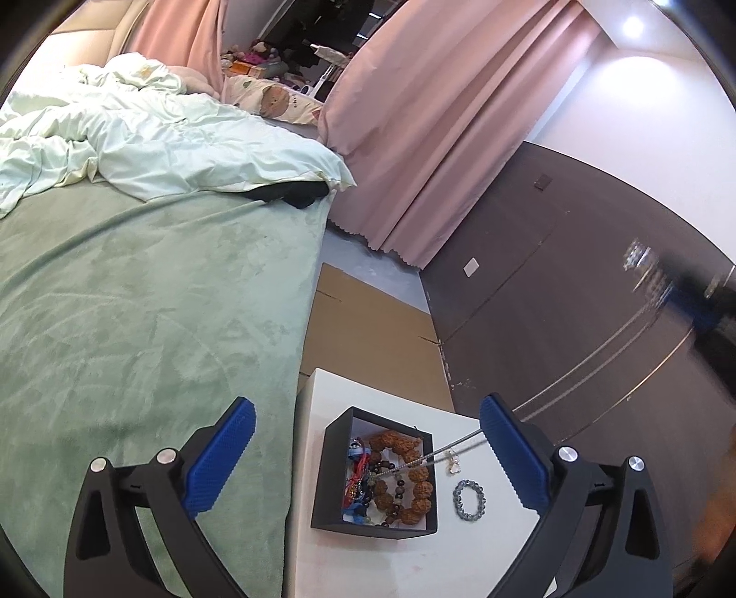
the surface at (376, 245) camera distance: 67 in
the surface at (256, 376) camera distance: 12 in
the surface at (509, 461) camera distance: 3 in
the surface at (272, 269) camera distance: 18 in
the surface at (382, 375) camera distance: 43 in
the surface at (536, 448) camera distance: 3 in
